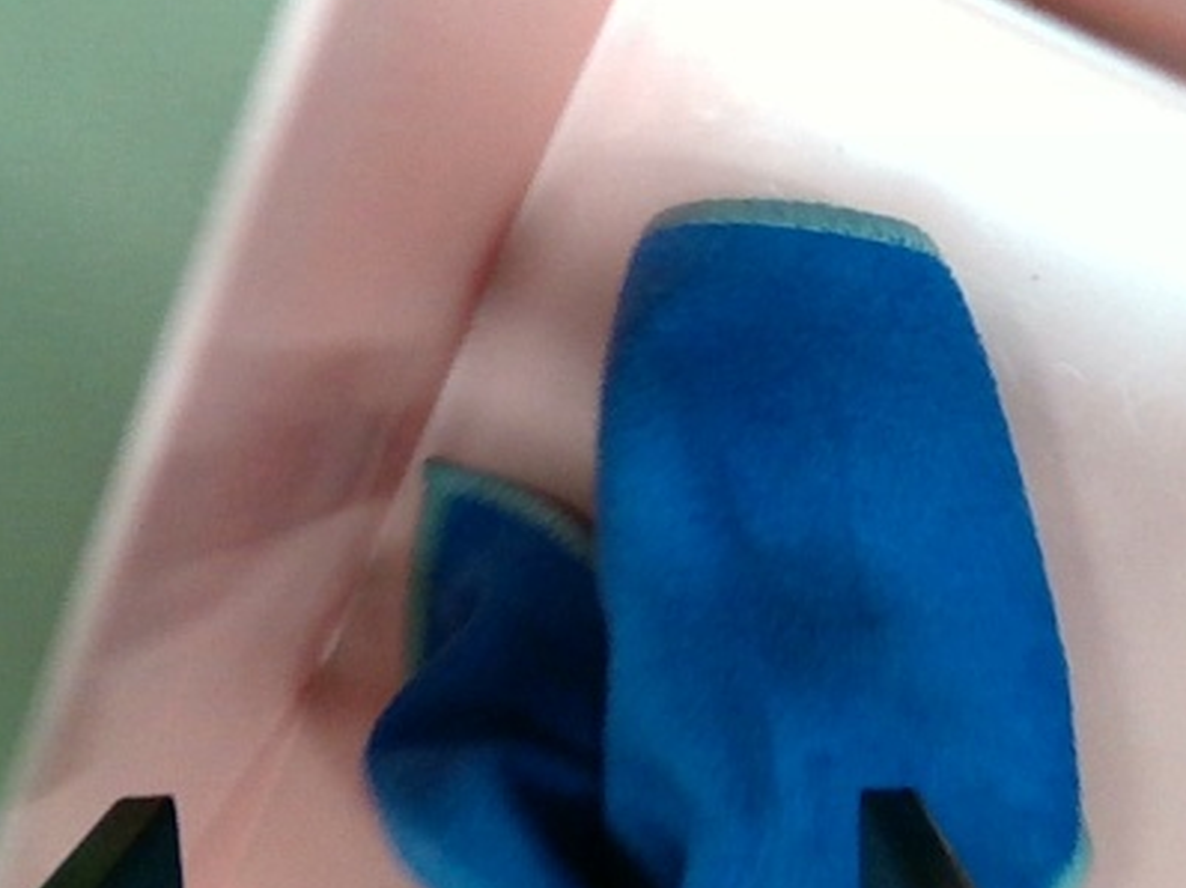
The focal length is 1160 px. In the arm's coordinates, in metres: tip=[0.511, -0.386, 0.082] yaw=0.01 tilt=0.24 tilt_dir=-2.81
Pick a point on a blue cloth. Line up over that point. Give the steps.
Blue cloth: at (642, 725)
Going straight down, the gripper lands at: (610, 639)
Offset right in the picture ≈ 0.012 m
Offset up in the picture ≈ -0.002 m
Picture right, in the arm's axes = (cos(yaw), sin(yaw)) = (cos(0.01), sin(0.01)) = (1.000, 0.010)
Picture up, in the arm's axes = (-sin(yaw), cos(yaw)) = (-0.010, 1.000)
Move = offset right × picture right + offset up × picture up = 0.012 × (1.000, 0.010) + (-0.002) × (-0.010, 1.000) = (0.012, -0.002) m
Goal = tip + move = (0.511, -0.386) + (0.012, -0.002) = (0.523, -0.388) m
Distance to move = √(0.012² + (-0.002)²) = 0.012 m
Lined up to begin with (within 0.02 m)? 0.012 < 0.02, so yes
